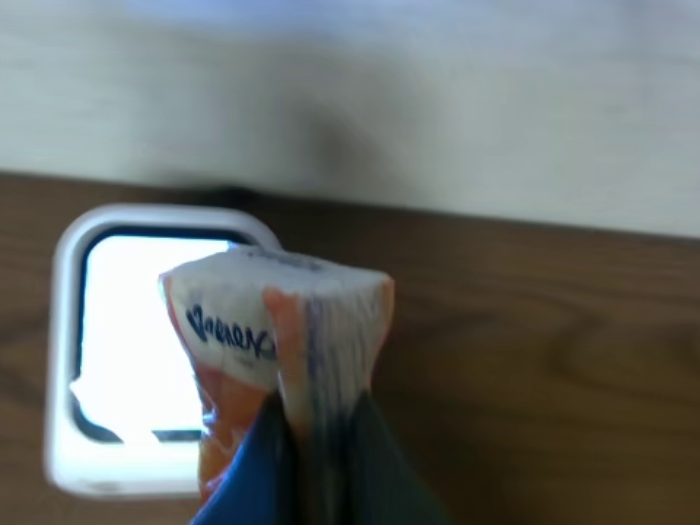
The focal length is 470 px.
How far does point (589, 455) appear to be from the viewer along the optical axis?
0.942 ft

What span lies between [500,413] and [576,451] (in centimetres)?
5.0

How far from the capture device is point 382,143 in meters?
0.246

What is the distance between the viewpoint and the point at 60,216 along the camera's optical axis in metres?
0.261

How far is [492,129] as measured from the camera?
0.790ft

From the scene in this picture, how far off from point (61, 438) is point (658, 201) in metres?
0.360

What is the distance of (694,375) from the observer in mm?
326

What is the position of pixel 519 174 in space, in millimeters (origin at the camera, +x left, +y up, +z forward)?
(-97, 51, 280)

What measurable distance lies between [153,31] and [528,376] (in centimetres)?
27.0

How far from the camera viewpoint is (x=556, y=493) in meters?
0.274

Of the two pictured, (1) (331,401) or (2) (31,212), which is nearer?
(1) (331,401)

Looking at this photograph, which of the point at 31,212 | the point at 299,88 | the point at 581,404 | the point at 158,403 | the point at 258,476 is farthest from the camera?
the point at 581,404

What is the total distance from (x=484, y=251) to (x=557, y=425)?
11.3 cm

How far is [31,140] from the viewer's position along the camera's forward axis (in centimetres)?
22.5

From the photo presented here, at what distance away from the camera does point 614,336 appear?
322mm

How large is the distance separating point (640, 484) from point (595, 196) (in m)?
0.173

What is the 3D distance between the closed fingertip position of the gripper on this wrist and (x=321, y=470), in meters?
0.015

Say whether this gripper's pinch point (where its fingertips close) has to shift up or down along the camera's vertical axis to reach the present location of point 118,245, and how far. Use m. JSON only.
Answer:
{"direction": "up", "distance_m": 0.041}

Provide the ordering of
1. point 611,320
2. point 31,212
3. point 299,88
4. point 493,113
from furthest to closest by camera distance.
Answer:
point 611,320, point 31,212, point 493,113, point 299,88

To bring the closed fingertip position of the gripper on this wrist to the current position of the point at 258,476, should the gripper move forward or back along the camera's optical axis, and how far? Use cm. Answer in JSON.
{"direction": "back", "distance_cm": 3.2}

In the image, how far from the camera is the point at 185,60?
183mm

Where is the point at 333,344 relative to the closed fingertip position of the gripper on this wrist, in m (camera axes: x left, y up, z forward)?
(-0.005, 0.020, -0.013)

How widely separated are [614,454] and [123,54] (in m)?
0.332

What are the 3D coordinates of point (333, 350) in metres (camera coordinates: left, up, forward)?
(0.003, -0.015, 0.081)

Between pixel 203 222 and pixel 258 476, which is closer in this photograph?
pixel 258 476

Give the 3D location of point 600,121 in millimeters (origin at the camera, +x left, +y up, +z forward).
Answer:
(-121, 69, 241)
